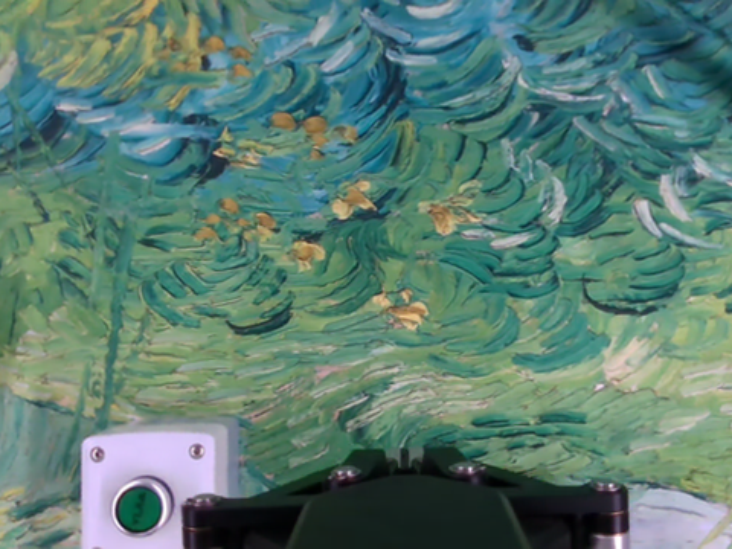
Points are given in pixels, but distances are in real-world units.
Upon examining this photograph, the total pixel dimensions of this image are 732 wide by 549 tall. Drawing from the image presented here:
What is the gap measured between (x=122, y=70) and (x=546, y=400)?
355mm

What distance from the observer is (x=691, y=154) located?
18.15 inches

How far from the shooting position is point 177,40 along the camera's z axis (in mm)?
471

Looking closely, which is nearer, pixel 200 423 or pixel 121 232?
pixel 200 423

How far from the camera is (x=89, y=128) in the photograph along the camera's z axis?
0.468 meters

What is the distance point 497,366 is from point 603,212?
0.416 feet

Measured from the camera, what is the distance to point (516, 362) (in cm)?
45.3

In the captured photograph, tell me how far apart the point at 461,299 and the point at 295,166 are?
0.142 meters

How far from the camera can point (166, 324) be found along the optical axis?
45.7 centimetres

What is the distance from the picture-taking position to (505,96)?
1.528 ft

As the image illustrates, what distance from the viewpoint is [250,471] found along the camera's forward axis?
44.9cm

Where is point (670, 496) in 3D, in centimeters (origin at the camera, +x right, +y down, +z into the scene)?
(20.2, 14.7, 44.5)

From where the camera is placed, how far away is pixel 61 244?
0.462 metres

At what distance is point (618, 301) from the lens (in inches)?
17.91

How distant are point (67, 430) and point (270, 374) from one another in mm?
132

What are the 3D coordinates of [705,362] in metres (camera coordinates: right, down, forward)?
(0.228, 0.059, 0.451)

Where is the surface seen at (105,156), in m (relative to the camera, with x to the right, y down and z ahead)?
(-0.170, -0.077, 0.467)

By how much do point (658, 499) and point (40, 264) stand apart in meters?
0.432

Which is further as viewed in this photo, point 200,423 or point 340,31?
point 340,31

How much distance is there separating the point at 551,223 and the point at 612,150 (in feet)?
0.216

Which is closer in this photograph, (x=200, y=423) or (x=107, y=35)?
(x=200, y=423)
